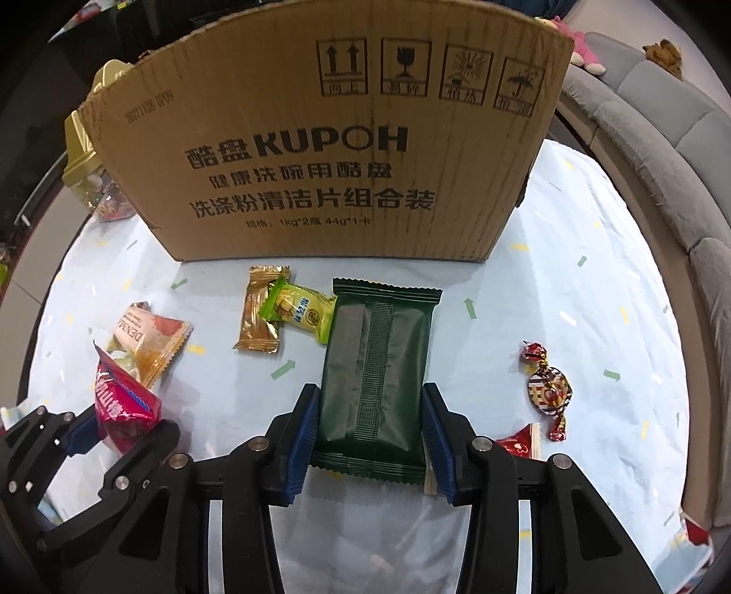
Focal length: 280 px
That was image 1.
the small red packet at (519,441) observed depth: 117mm.
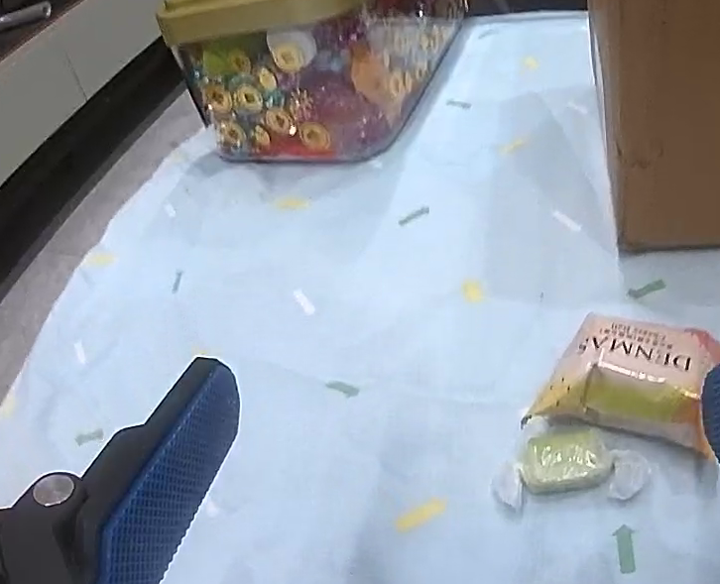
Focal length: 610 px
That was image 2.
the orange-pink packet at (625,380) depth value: 159mm.
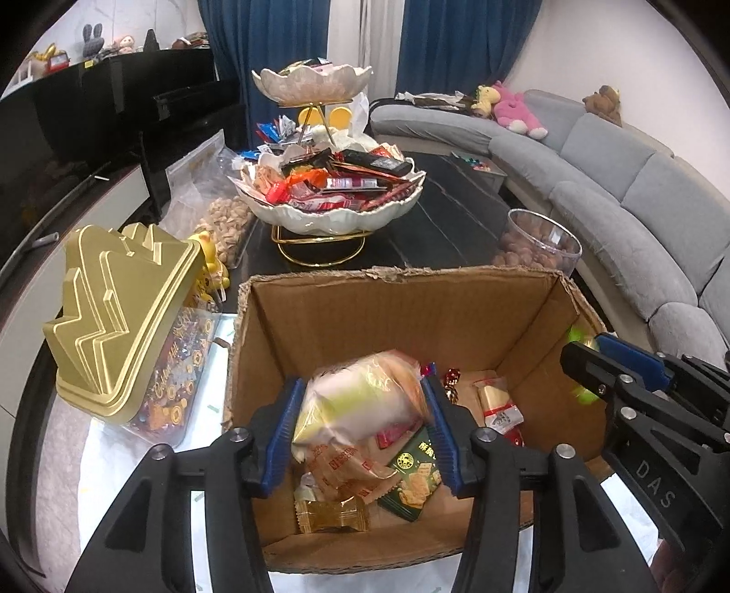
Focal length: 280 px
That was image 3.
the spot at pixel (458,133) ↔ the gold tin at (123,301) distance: 1815mm.
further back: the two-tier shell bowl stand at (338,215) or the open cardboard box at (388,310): The two-tier shell bowl stand.
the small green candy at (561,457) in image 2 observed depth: 169mm.
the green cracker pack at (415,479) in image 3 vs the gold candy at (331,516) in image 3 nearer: The gold candy.
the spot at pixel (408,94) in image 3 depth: 1527mm.
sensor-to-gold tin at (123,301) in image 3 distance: 166mm.
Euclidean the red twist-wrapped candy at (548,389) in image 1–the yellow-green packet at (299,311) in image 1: 141mm.
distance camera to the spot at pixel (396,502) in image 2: 184mm.
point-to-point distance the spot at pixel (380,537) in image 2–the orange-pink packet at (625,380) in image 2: 87mm.
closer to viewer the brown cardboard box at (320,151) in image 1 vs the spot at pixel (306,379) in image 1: The brown cardboard box at (320,151) in image 1.
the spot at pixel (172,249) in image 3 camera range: 228mm.
